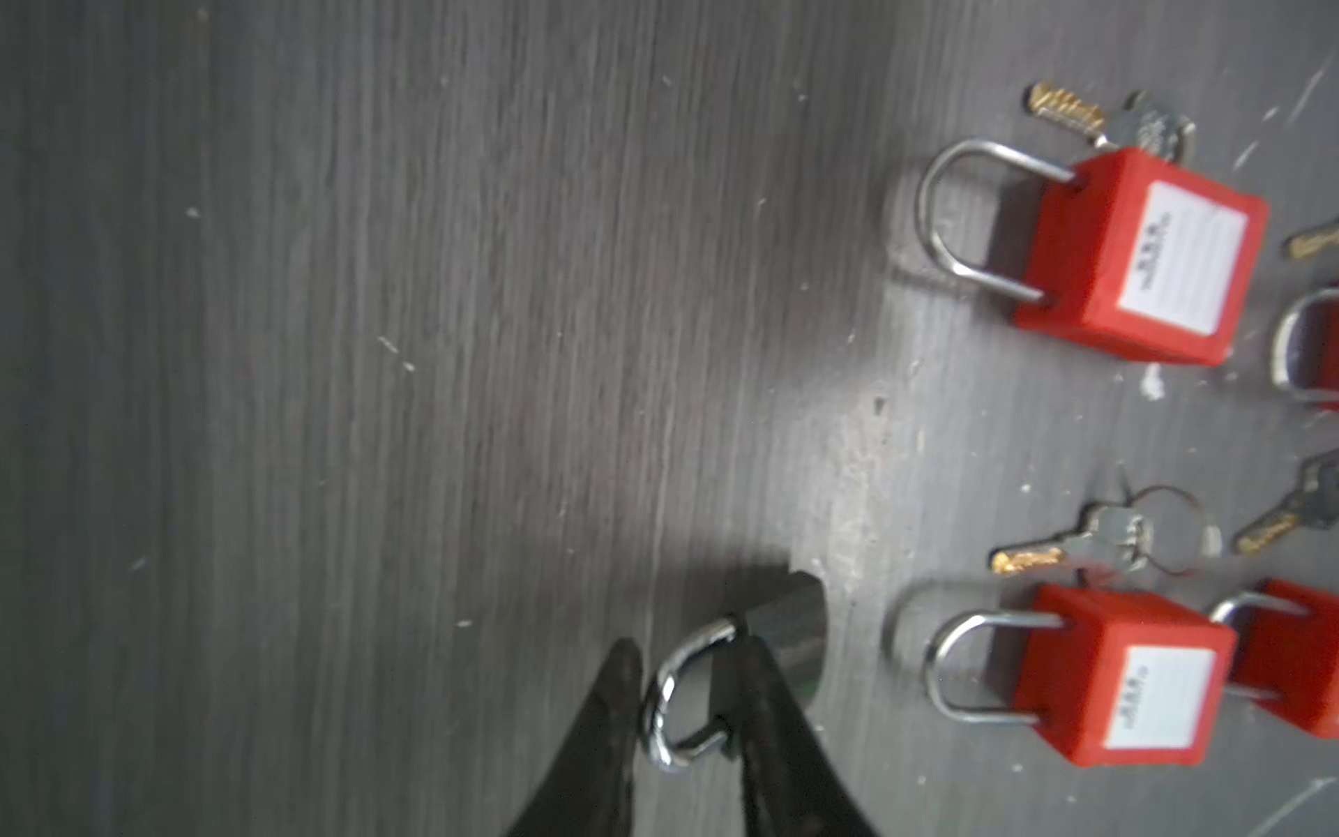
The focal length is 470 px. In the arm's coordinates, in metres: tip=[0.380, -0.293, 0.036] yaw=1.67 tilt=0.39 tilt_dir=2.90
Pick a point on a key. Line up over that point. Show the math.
Key: pixel (1151, 126)
Spot straight below the gripper: (669, 607)
Error right in the image ~ 0.132 m
Error up in the image ~ 0.116 m
Image right, in the arm's axes = (cos(yaw), sin(yaw)) = (cos(1.67), sin(1.67)) = (-0.099, 0.995)
Image up, in the arm's axes = (-sin(yaw), cos(yaw)) = (-0.995, -0.099)
Move = error right * image right + error up * image up = 0.132 * (-0.099, 0.995) + 0.116 * (-0.995, -0.099) = (-0.128, 0.120) m
Goal = tip + move = (0.380, -0.293) + (-0.128, 0.120) = (0.252, -0.173) m
Length of the move = sqrt((-0.128)**2 + 0.120**2) = 0.175 m
Lined up before moving (within 0.02 m)? 0.175 >= 0.02, so no
